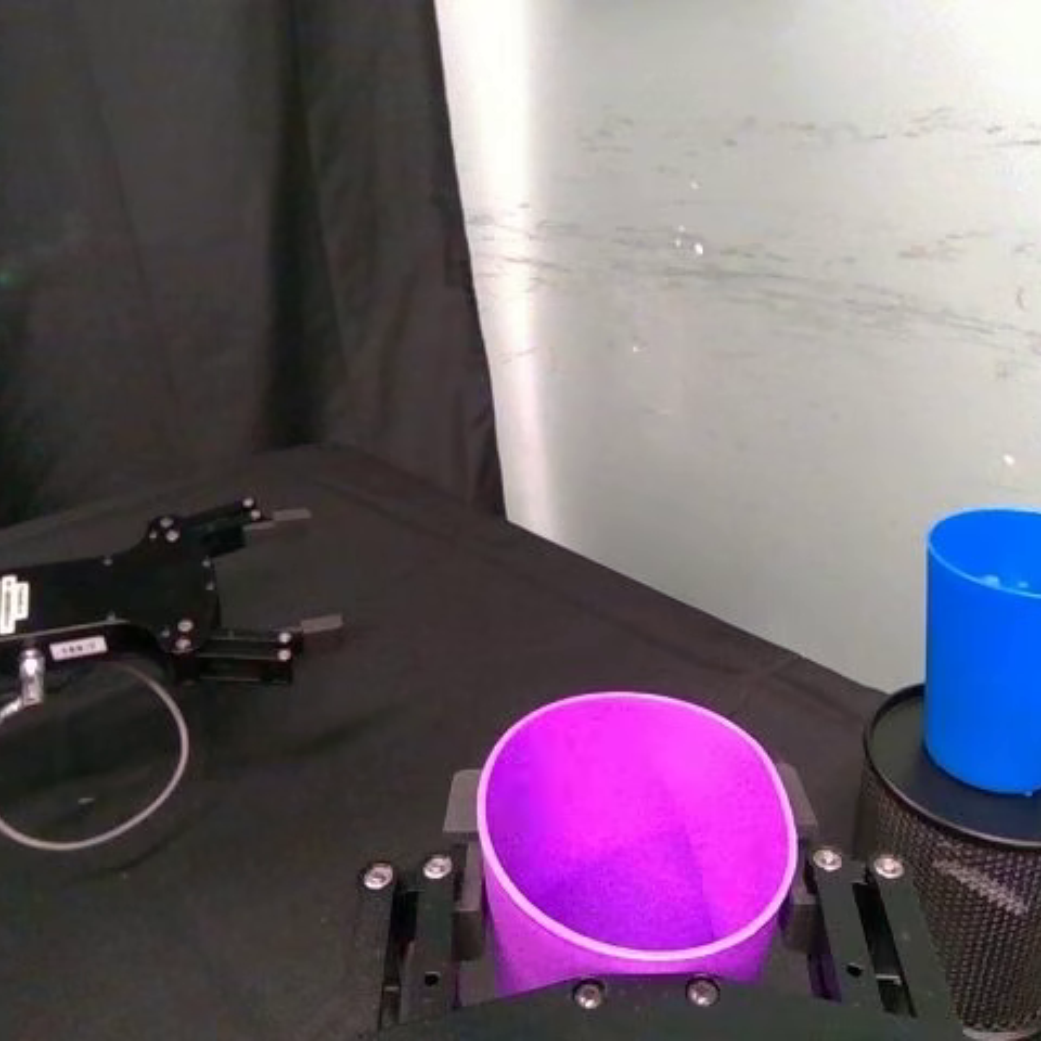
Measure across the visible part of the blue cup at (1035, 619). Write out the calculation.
Physical size ≈ 9.4 cm
Endpoints: (1032, 791), (1038, 513)
Apparent size = √((1038 - 1032)² + (791 - 513)²) = 278 px
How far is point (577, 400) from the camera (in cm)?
103.8
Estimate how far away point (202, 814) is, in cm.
42.1
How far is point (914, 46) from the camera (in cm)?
63.4
